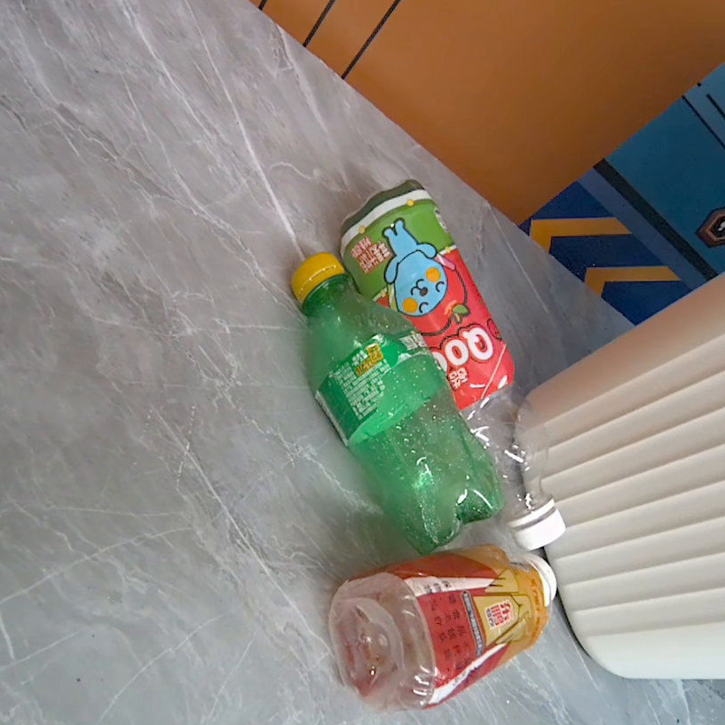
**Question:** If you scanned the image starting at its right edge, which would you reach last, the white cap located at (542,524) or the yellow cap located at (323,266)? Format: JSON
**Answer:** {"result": "the yellow cap"}

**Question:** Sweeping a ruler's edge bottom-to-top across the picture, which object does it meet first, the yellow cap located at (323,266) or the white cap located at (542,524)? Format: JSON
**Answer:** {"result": "the white cap"}

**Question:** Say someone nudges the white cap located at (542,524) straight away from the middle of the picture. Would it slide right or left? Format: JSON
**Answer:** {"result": "right"}

